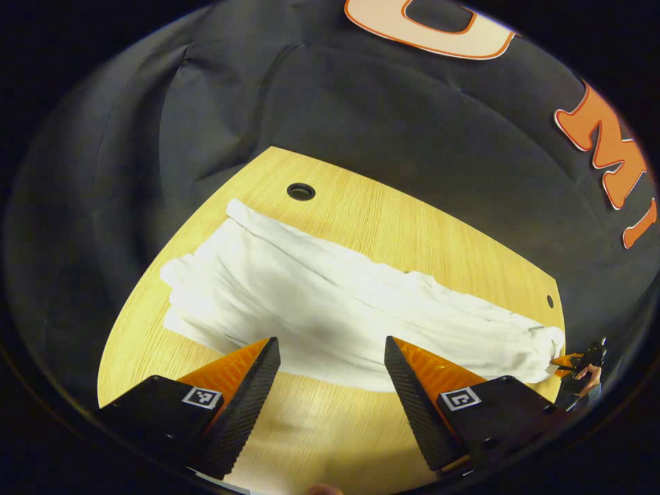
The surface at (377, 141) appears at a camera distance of 418 millimeters.
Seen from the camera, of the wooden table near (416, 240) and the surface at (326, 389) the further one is the wooden table near (416, 240).
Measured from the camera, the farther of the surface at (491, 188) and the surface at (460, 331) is the surface at (491, 188).
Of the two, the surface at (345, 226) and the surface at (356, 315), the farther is the surface at (345, 226).
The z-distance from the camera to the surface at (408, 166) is 446 millimeters.
